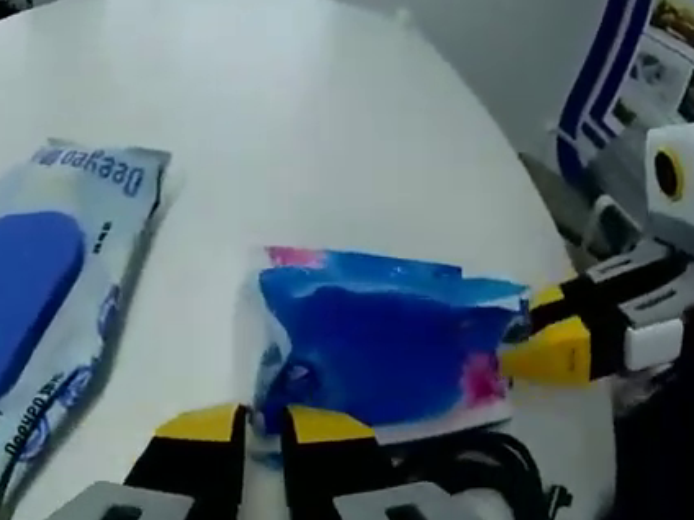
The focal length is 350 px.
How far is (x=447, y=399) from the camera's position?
14.2 centimetres

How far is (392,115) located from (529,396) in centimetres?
30.4

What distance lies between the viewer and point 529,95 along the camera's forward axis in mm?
1755

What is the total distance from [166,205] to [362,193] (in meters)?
0.13

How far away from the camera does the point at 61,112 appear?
8.15 inches

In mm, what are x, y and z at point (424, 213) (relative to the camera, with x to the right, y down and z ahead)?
(58, -34, 252)

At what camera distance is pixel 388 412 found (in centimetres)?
13.0

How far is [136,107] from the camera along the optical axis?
0.24m

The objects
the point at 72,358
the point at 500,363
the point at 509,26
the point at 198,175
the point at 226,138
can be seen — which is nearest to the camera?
the point at 72,358

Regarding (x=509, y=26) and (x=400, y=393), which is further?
(x=509, y=26)

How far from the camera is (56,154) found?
0.493 feet

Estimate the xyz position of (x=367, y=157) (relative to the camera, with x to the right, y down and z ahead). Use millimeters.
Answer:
(19, -84, 279)

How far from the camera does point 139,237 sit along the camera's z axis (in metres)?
0.15

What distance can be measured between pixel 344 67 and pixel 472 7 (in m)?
1.71

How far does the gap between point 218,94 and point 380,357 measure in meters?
0.28

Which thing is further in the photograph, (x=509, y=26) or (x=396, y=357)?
(x=509, y=26)

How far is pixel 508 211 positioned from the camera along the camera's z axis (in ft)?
0.99

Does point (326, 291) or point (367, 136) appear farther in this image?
point (367, 136)

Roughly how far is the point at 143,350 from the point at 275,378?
6.3 centimetres

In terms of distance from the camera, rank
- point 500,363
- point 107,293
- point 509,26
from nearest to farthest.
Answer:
point 107,293, point 500,363, point 509,26

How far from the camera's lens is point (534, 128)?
1892 mm

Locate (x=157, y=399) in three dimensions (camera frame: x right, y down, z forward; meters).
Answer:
(-0.073, 0.058, 0.117)

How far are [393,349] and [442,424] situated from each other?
0.05m
